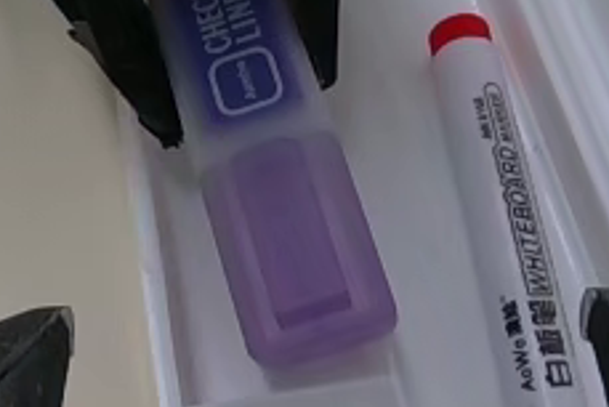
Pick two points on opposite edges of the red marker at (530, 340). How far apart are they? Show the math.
True size ≈ 1.3 cm
Edges: (492, 349), (570, 331)
Size in pixels = √((570 - 492)² + (349 - 331)²) = 80 px
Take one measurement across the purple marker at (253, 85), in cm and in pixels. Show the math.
True size ≈ 2.4 cm
Edges: (182, 109), (308, 67)
Size in pixels = √((308 - 182)² + (109 - 67)²) = 133 px
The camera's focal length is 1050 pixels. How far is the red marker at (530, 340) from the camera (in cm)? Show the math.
Distance = focal length × true size / size in pixels = 1050 × 1.3 / 80 = 17.1 cm
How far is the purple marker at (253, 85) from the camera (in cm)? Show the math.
Distance = focal length × true size / size in pixels = 1050 × 2.4 / 133 = 18.9 cm
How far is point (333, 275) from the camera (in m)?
0.176
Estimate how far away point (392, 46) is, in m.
0.223
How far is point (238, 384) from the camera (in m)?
0.185
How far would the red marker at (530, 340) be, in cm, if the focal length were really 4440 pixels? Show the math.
Distance = focal length × true size / size in pixels = 4440 × 1.3 / 80 = 72.2 cm
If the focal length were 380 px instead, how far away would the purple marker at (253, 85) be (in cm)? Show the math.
Distance = focal length × true size / size in pixels = 380 × 2.4 / 133 = 6.9 cm
